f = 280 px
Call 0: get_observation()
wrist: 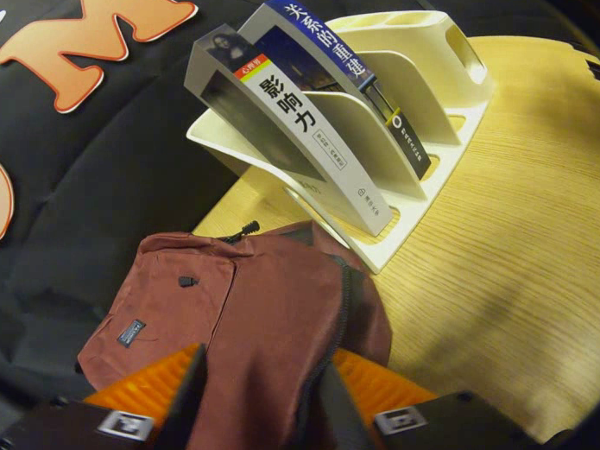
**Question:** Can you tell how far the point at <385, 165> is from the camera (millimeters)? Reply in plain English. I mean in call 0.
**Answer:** The point at <385, 165> lies at roughly 244 millimetres from the camera.

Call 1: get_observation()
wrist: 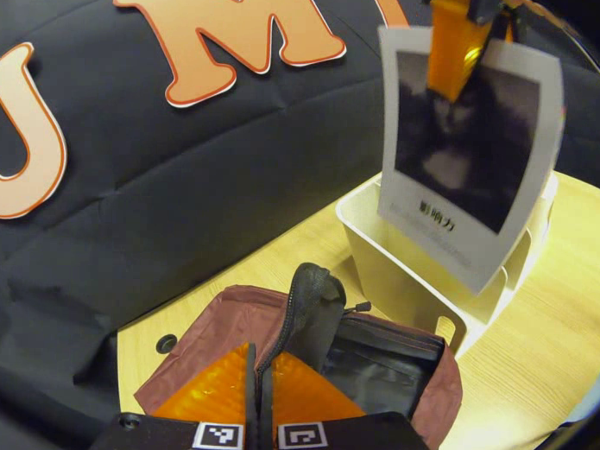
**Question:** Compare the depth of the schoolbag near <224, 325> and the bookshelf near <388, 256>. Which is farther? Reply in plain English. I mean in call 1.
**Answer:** Given the schoolbag near <224, 325> and the bookshelf near <388, 256>, the farther one from the lens is the schoolbag.

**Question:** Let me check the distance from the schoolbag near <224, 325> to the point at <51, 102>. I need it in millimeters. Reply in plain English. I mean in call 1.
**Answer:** The distance from the schoolbag near <224, 325> to the point at <51, 102> is 521 millimetres.

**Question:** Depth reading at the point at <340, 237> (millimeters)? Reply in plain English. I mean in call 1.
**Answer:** From the look of it, the point at <340, 237> is 632 millimetres from the camera.

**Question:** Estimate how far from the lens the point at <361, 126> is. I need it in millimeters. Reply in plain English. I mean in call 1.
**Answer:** Measured from the camera, the point at <361, 126> is 611 millimetres away.

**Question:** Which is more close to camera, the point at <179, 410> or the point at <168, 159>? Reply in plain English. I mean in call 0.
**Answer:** Comparing the point at <179, 410> and the point at <168, 159>, the smaller distance from the camera belongs to the point at <179, 410>.

